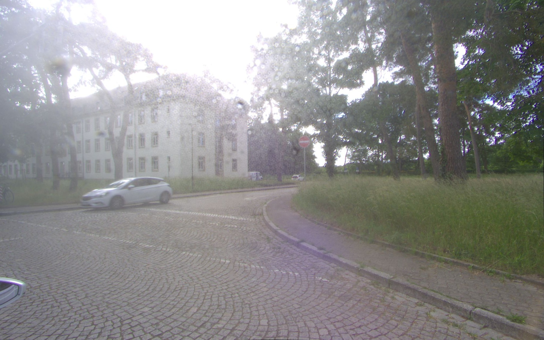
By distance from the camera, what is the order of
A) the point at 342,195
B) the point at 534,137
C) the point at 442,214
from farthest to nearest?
1. the point at 534,137
2. the point at 342,195
3. the point at 442,214

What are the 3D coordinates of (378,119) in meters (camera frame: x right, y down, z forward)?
(7.82, -3.94, 20.57)

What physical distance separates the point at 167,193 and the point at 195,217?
5.80 metres

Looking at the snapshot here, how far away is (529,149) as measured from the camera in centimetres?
1453

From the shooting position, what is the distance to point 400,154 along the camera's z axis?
44.1 metres

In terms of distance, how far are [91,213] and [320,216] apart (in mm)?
9024

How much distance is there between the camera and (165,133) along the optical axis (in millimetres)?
40308

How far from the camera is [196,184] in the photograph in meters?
23.7

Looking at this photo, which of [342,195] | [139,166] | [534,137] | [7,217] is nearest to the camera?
[342,195]

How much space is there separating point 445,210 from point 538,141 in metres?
12.0

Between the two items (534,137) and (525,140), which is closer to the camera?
(534,137)

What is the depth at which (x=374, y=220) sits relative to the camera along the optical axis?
22.2 feet

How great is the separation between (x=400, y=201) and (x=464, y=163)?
4.96 m

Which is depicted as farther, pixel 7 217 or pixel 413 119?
pixel 413 119

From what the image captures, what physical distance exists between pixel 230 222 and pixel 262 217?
1.68 meters

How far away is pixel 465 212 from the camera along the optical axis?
18.6 feet

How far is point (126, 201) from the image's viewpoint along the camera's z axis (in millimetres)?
13128

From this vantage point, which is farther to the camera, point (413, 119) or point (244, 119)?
point (244, 119)

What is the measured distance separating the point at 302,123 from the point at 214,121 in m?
28.6

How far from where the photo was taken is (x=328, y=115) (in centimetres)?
1817

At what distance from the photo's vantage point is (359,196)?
753cm

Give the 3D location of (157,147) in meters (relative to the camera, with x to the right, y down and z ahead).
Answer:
(-16.90, -3.88, 41.10)

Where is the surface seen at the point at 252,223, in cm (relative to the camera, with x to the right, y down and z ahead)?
(-67, 156, 939)
